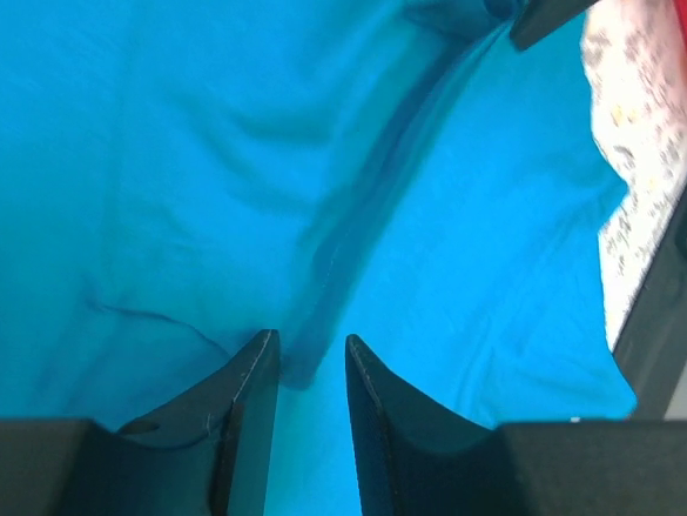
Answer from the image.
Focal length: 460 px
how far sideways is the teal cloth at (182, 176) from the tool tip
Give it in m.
Left: 0.04 meters
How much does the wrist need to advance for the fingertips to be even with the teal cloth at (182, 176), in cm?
3 centimeters
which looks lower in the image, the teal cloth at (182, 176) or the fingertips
The fingertips
